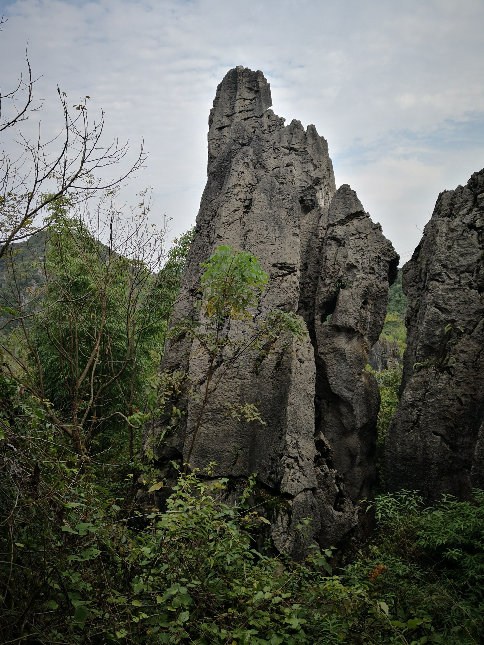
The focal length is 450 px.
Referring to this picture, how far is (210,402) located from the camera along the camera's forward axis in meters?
5.56

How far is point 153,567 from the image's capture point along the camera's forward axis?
2.91 m

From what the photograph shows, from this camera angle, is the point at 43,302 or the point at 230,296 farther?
the point at 43,302

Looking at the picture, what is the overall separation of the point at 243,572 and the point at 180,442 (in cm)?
258

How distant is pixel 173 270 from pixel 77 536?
1010cm

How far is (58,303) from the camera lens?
7.89 meters

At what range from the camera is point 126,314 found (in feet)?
29.5

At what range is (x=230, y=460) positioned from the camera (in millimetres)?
5438

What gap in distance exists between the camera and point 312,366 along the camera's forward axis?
5730 mm

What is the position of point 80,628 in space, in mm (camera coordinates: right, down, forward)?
(-900, 1706, 2506)

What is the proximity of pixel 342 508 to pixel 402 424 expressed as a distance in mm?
1402

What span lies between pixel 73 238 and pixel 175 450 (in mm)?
3696

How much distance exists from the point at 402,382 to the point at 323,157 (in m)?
4.33

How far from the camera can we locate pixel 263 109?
8.22 metres

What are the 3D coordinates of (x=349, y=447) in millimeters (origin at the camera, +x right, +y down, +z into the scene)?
(1552, 1806, 6508)

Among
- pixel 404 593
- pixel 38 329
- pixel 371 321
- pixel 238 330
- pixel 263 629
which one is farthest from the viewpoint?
pixel 38 329

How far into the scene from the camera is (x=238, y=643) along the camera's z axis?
2732mm

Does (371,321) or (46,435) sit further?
(371,321)

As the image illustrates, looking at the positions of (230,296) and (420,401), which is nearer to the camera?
(230,296)

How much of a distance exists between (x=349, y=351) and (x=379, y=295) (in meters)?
1.16

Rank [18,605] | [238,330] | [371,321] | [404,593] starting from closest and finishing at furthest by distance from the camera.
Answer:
[18,605] < [404,593] < [238,330] < [371,321]

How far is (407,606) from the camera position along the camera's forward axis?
12.0 ft

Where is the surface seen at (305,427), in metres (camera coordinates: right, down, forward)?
(0.77, 1.27, 5.41)
